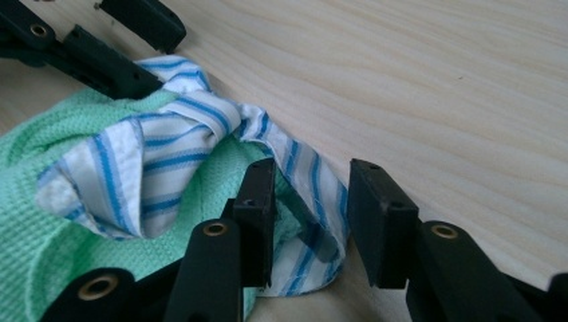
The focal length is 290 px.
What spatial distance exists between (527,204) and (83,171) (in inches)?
6.27

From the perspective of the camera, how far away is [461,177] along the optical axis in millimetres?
121

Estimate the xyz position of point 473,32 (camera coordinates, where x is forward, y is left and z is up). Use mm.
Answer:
(159, -104, 70)

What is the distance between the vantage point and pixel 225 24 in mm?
187

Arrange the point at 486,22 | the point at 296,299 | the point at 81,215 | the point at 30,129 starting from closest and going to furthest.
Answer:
the point at 81,215 → the point at 296,299 → the point at 30,129 → the point at 486,22

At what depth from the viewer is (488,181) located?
4.66 inches

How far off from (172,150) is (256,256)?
0.055 m

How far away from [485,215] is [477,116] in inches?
1.90

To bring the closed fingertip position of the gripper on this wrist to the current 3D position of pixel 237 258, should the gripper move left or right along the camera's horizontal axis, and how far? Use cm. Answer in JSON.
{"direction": "left", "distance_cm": 1.8}

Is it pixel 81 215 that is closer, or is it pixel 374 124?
pixel 81 215

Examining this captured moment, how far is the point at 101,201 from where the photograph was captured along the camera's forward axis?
9.0 centimetres

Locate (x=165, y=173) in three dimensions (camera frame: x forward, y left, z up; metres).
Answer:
(0.103, 0.042, -0.005)

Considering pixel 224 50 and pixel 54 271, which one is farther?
pixel 224 50

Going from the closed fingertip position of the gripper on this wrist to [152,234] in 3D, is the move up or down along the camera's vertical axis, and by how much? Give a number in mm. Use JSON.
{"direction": "down", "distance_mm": 18}

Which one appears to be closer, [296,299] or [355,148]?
[296,299]

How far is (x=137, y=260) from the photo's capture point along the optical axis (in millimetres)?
108

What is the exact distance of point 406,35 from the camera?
0.537ft

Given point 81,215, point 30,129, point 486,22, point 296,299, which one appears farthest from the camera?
point 486,22

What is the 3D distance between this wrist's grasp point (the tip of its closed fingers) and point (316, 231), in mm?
24

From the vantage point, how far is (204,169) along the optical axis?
123 millimetres

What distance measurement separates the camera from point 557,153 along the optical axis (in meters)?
0.120

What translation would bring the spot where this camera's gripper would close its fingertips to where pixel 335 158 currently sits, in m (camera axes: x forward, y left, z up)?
(0.019, -0.015, 0.007)

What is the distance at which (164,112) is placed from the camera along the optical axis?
0.376ft

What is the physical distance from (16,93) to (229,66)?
13.7cm

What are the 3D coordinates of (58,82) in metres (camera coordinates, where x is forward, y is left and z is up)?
(0.180, 0.141, 0.049)

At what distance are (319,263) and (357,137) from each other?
0.196 ft

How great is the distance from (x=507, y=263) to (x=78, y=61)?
0.195 meters
